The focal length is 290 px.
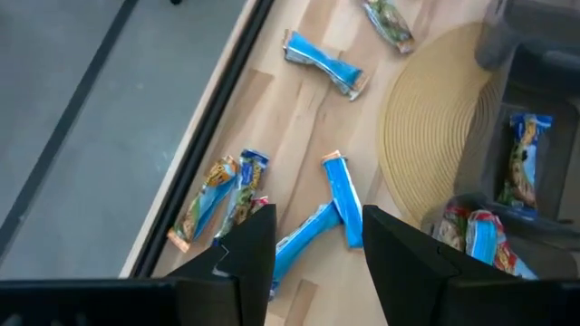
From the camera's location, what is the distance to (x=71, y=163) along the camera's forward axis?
1372 mm

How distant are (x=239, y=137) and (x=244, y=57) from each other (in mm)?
122

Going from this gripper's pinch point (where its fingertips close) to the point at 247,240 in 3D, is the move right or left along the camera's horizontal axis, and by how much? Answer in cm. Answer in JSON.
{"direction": "left", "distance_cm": 2.2}

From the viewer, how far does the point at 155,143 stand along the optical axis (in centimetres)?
134.7

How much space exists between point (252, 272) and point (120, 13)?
189.7 cm

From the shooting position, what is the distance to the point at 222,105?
42.1cm

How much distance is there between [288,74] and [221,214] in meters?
0.219

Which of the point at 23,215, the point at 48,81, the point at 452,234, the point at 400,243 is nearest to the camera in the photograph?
the point at 400,243

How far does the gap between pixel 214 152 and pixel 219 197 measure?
6.8 centimetres

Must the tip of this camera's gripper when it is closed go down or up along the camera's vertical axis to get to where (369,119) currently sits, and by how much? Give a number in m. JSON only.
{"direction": "up", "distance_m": 0.082}

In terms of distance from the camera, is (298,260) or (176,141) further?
(176,141)

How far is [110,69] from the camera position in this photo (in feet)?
4.794

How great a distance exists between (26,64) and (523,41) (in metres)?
2.077

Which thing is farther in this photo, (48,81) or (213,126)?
(48,81)

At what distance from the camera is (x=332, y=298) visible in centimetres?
35.7

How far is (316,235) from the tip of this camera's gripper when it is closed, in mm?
252

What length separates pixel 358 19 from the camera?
1.432 feet

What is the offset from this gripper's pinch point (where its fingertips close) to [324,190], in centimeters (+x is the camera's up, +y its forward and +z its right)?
(-1.4, 27.7, 3.2)

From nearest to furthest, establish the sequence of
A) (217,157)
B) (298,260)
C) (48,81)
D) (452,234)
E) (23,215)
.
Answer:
(452,234), (298,260), (217,157), (23,215), (48,81)

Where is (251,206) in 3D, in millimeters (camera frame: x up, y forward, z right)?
(-52, 374, -52)

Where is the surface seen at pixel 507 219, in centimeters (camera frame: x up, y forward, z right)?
(-6.1, 32.9, 24.3)

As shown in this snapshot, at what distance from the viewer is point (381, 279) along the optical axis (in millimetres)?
86

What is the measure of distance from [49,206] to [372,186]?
5.110ft

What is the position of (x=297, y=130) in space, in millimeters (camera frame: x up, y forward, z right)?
(48, 408, 7)

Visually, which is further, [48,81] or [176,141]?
[48,81]

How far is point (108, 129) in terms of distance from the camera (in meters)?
1.389

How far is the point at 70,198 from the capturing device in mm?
1332
